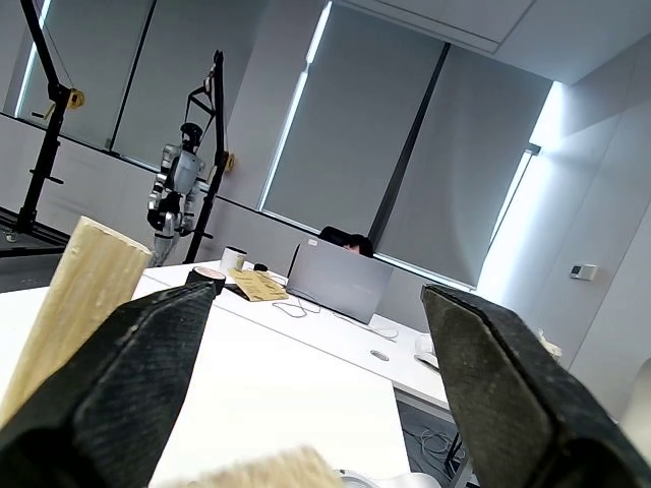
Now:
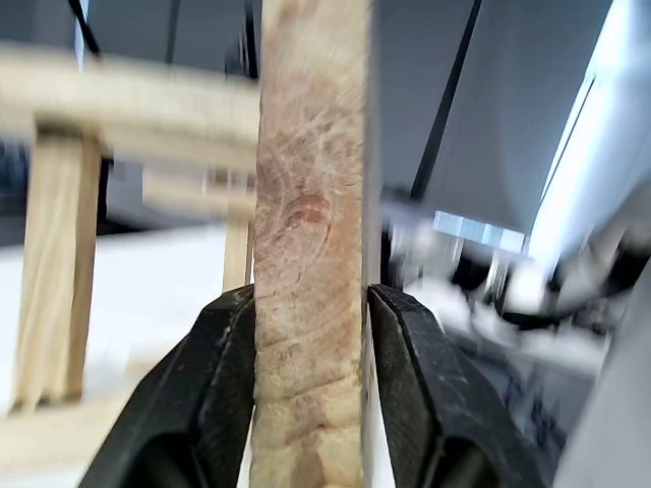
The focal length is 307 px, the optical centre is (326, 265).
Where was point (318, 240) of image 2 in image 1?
moved
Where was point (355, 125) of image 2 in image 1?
moved
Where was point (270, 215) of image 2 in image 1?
moved
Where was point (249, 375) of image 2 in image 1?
on the gripper
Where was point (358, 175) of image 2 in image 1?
moved
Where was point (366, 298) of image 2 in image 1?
on the gripper
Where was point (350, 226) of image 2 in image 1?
moved
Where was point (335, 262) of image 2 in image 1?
moved
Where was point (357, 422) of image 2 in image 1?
moved
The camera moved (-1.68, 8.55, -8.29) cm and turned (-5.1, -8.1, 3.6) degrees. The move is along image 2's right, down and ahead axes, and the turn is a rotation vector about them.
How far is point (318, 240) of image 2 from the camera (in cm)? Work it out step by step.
In image 1: it moved, so can't triangulate
Depth by eye ≈ 8.2 cm
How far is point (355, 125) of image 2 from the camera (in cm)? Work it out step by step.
In image 1: it moved, so can't triangulate
Depth by eye ≈ 8.4 cm
